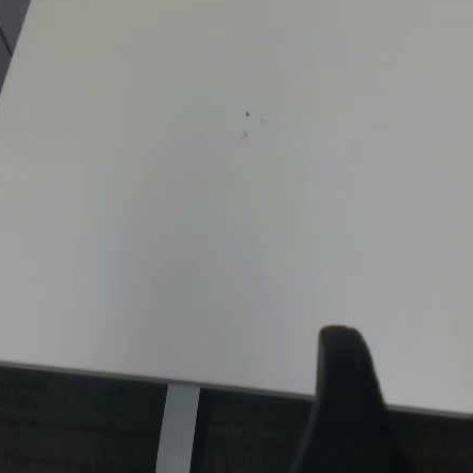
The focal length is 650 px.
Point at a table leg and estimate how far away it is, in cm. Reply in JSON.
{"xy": [174, 454], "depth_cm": 120.3}
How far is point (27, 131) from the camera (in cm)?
55.6
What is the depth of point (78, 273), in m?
0.50
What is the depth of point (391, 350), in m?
0.47
